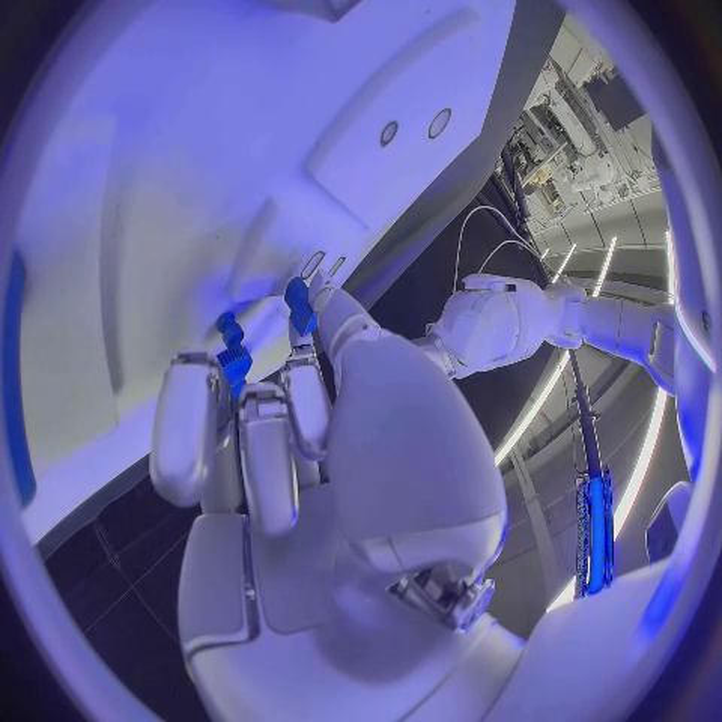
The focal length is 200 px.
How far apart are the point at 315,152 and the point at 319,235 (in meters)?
0.05

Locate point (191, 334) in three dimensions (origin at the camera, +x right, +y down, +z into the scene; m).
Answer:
(-0.095, -0.012, 0.097)

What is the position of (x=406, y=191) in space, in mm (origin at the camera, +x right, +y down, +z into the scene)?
(49, -124, 157)

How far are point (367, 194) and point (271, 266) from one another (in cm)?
7.4

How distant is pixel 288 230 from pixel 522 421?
2630 mm

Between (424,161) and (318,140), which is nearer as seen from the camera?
(318,140)

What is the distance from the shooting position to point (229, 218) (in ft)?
0.22

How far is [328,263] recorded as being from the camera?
16.5cm

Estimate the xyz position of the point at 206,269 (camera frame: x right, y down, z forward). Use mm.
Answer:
(-69, -34, 76)

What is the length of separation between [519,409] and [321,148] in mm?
1469

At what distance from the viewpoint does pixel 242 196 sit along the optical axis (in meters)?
0.06

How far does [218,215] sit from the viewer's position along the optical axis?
0.06m

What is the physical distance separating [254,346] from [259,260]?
11.0 cm

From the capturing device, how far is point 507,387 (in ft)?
3.28

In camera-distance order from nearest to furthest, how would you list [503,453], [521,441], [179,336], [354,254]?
[179,336] < [354,254] < [503,453] < [521,441]

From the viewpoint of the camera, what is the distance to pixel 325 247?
0.464 ft

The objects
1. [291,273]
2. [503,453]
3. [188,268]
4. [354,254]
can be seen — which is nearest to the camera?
[188,268]

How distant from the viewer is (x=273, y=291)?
0.423ft

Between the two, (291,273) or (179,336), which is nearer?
(179,336)

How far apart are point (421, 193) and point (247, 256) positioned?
19.6 centimetres

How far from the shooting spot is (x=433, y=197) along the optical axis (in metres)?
0.23

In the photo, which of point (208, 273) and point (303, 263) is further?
point (303, 263)

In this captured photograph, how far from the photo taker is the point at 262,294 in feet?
0.40
